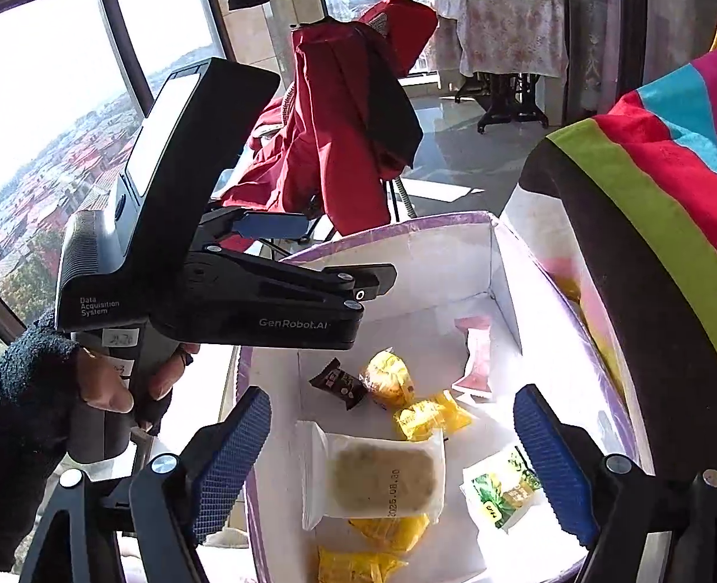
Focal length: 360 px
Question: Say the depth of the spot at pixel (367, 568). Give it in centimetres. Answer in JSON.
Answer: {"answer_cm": 21.8}

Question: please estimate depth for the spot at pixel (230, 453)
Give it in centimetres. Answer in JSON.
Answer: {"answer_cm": 8.4}

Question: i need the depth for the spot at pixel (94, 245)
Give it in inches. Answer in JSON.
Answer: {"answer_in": 4.5}

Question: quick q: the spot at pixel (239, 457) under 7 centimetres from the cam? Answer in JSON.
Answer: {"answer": false}

